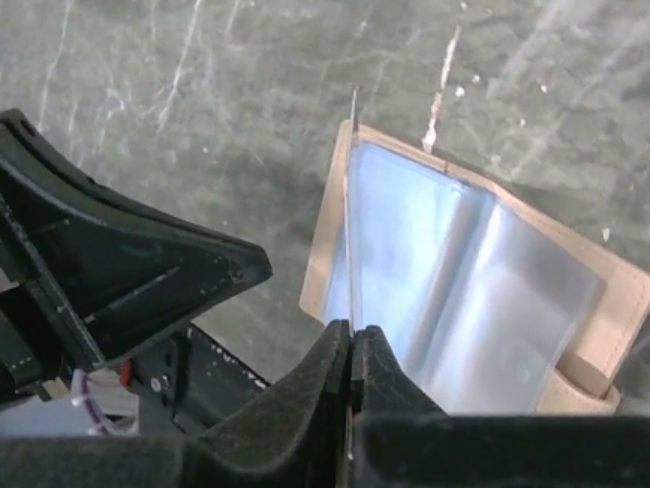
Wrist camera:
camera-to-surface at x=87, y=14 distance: 42.5cm.
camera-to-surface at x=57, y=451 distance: 3.4cm.
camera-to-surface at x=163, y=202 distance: 40.1cm.
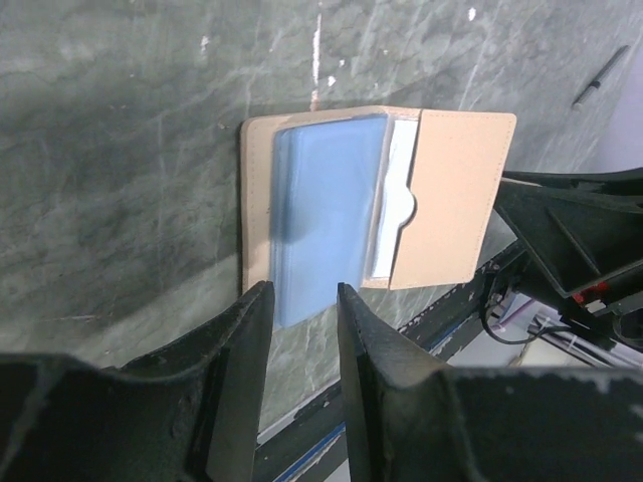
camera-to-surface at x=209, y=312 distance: 16.8cm.
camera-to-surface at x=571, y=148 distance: 47.7cm.
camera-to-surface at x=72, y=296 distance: 12.4cm.
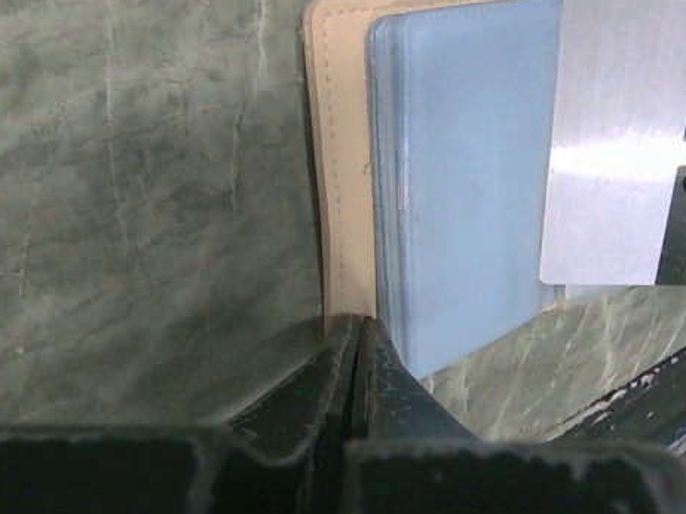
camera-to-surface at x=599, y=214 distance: 16.3cm.
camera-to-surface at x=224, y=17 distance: 11.3cm.
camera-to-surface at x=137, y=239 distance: 12.0cm.
